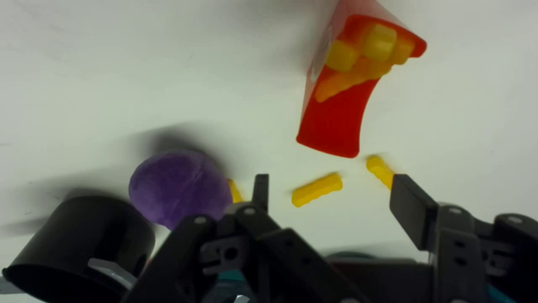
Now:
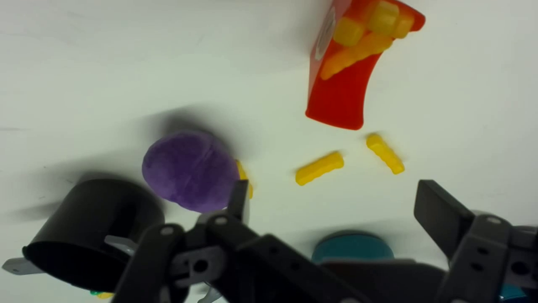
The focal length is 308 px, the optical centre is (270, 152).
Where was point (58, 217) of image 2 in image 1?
[41, 237]
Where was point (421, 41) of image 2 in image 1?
[423, 62]
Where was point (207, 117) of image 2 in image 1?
[198, 136]
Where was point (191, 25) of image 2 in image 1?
[181, 42]
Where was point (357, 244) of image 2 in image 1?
hidden
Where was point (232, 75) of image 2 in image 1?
[224, 93]
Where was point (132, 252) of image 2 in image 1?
[116, 276]
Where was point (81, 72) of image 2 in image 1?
[67, 88]
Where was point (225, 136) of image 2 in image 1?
[218, 156]
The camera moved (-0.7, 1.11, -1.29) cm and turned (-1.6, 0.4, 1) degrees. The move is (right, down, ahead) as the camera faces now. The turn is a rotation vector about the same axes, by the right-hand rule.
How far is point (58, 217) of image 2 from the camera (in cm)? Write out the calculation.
In image 1: (41, 237)
Lens distortion: small
Corrected for the turn = (41, 237) rotated by (1.6, -0.4, -1) degrees = (41, 232)
Parallax in x = 41 - 58 = -17 px
Pixels from centre = 41 - 270 = -229 px
Depth = (focal length * move right - pixels from centre * move ahead) / parallax = (308 * (-0.7) - (-229) * (-1.29)) / (-17) = (-215.6 - 295.41) / (-17) = -511.01 / (-17) = 30.1 cm
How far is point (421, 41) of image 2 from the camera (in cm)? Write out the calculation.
In image 1: (423, 62)
Lens distortion: small
Corrected for the turn = (423, 62) rotated by (1.6, -0.4, -1) degrees = (420, 50)
Parallax in y = 50 - 41 = 9 px, too small to triangulate
Depth: about 22.7 cm
